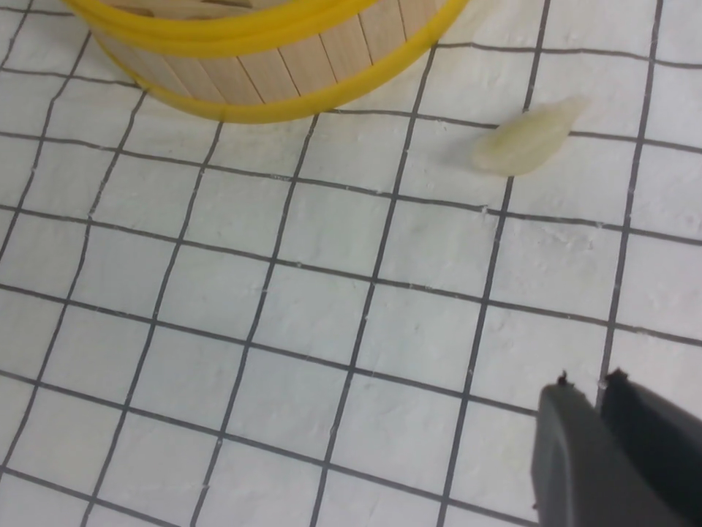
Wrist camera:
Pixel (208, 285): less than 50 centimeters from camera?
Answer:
Yes
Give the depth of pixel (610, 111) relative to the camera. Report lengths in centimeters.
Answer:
30.2 centimeters
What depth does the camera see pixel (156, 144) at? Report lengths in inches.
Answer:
13.6 inches
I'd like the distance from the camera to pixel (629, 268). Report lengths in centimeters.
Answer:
27.9 centimeters
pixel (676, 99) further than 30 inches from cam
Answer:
No
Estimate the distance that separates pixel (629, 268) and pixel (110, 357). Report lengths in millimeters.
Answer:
236 millimeters
